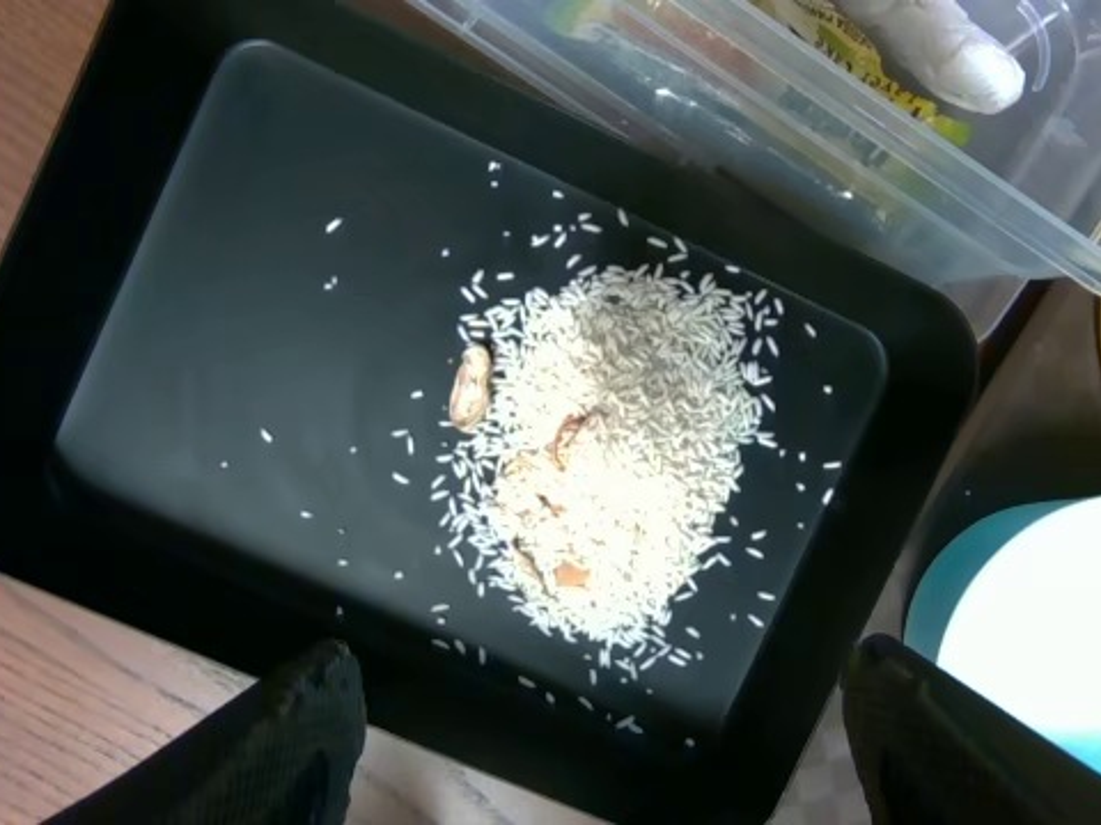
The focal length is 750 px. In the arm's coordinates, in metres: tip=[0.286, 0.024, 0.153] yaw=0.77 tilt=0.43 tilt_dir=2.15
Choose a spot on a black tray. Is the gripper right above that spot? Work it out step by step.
Black tray: pixel (12, 507)
Where the gripper would land: (553, 498)
Offset right in the image ≈ -0.169 m
Offset up in the image ≈ -0.003 m
Image right, in the arm's axes = (cos(yaw), sin(yaw)) = (cos(0.77), sin(0.77)) = (0.718, 0.696)
Image up, in the arm's axes = (-sin(yaw), cos(yaw)) = (-0.696, 0.718)
Move = offset right × image right + offset up × image up = -0.169 × (0.718, 0.696) + (-0.003) × (-0.696, 0.718) = (-0.119, -0.120) m
Goal = tip + move = (0.286, 0.024) + (-0.119, -0.120) = (0.167, -0.096) m
Length of the move = √((-0.119)² + (-0.120)²) = 0.169 m
Lined up (within 0.02 m)? 0.169 ≥ 0.02, so no
